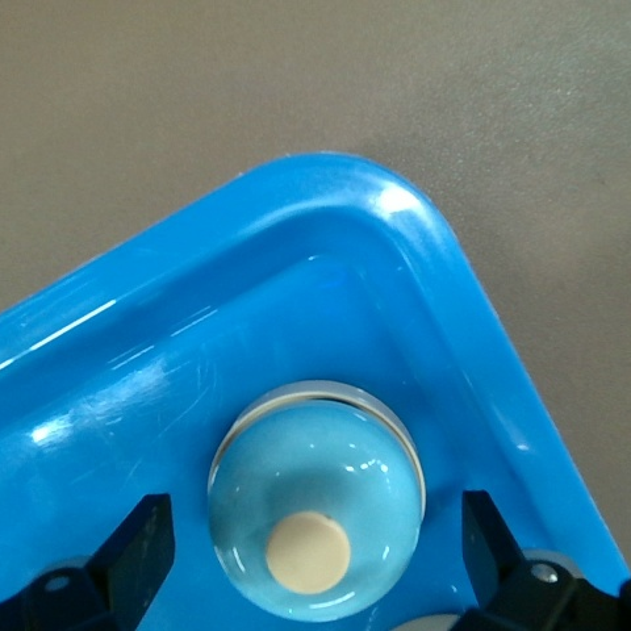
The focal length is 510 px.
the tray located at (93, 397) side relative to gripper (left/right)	left
